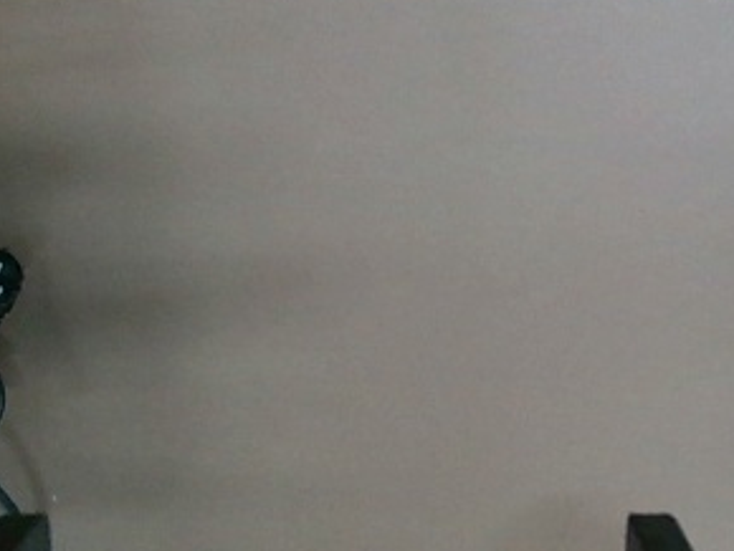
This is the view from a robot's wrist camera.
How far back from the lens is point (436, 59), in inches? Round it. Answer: 23
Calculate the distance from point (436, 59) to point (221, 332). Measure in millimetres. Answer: 224
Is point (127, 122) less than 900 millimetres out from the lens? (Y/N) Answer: Y
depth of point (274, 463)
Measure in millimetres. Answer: 675
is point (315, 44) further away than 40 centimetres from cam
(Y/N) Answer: Y
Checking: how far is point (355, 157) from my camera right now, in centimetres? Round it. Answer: 61
